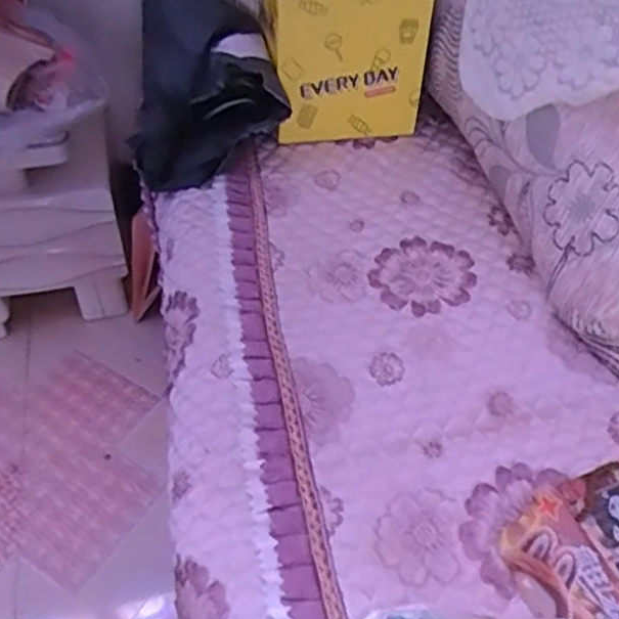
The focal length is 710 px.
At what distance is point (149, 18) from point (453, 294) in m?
0.55

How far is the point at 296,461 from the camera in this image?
0.67 m

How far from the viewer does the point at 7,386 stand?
1.23 meters

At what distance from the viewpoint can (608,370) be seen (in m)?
0.75

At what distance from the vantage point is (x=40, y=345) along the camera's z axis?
1282 mm

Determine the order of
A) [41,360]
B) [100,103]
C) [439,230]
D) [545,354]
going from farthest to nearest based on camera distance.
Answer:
[41,360]
[100,103]
[439,230]
[545,354]

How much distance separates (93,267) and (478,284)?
0.71m

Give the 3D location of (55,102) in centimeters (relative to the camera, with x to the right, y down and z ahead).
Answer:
(-33.6, -27.4, 92.8)

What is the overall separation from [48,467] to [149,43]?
2.218ft

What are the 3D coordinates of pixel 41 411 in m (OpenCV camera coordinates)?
(-0.457, 0.174, 1.218)

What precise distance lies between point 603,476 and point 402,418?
18.6cm

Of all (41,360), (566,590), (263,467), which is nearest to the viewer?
(566,590)

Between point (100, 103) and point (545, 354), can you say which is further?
point (100, 103)

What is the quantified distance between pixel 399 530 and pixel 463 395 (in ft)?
0.53

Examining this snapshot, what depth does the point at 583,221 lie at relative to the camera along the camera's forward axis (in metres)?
0.72

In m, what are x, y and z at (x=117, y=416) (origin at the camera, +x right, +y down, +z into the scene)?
(-0.328, 0.183, 1.217)

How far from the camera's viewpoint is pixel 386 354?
2.456 feet

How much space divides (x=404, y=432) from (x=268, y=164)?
0.43 metres

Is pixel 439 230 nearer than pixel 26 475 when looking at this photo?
Yes

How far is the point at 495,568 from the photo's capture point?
1.978ft

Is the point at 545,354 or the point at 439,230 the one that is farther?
the point at 439,230

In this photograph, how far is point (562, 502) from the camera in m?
0.60

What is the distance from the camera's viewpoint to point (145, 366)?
1276 mm
